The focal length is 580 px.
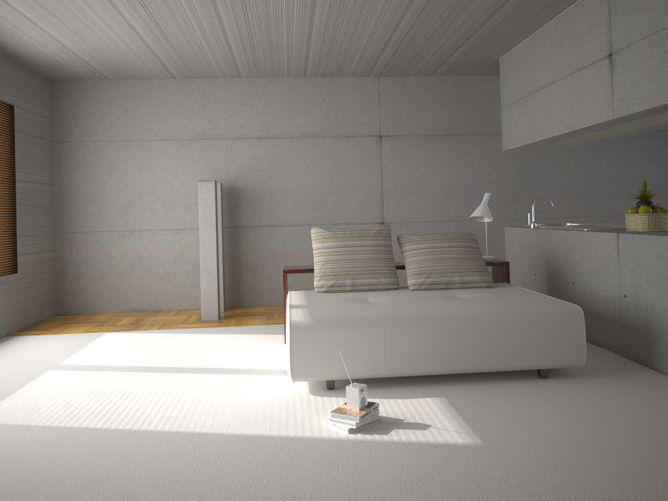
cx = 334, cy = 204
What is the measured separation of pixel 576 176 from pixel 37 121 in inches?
289

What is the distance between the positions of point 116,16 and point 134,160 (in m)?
2.77

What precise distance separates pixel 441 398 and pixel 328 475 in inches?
51.5

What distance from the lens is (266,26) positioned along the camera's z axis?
5.79 m

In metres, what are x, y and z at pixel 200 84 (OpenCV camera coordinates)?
(-1.83, -1.64, 7.90)

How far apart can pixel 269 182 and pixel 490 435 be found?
17.5ft

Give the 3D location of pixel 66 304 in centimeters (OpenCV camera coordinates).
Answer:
(-357, 134, 771)

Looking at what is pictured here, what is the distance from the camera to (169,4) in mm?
5129

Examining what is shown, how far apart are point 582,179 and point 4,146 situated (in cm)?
766

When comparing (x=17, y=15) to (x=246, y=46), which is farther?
(x=246, y=46)

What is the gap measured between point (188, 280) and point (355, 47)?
3.81 meters

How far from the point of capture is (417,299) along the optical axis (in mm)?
4727

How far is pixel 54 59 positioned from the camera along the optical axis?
6765 mm

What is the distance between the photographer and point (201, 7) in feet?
17.1

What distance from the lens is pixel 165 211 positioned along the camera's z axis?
7835 millimetres

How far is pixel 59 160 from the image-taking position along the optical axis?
305 inches

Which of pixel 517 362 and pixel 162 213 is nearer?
pixel 517 362

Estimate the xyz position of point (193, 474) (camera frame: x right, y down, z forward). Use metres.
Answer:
(-0.68, 1.31, 2.80)

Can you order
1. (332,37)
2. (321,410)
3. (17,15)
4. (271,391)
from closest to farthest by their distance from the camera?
1. (321,410)
2. (271,391)
3. (17,15)
4. (332,37)

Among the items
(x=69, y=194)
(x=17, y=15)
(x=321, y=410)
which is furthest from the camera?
(x=69, y=194)

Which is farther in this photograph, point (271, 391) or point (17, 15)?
point (17, 15)

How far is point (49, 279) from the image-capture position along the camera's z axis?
7.52 meters

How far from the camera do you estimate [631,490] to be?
252 cm
